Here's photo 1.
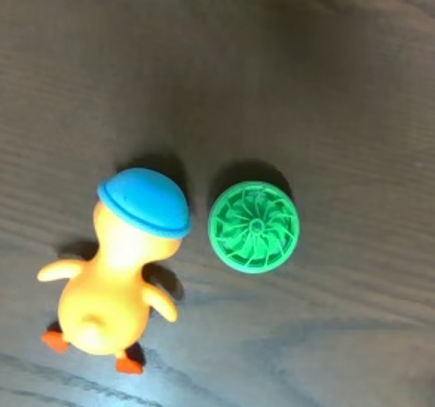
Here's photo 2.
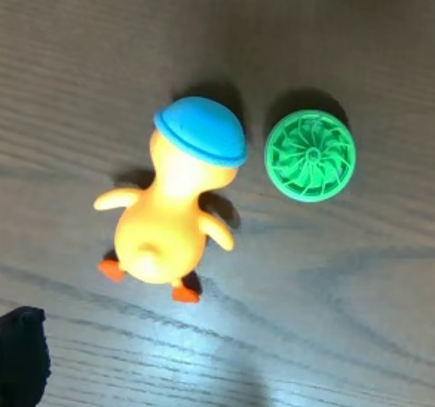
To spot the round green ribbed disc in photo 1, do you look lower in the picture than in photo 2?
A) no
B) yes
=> B
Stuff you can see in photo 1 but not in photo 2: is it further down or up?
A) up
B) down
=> A
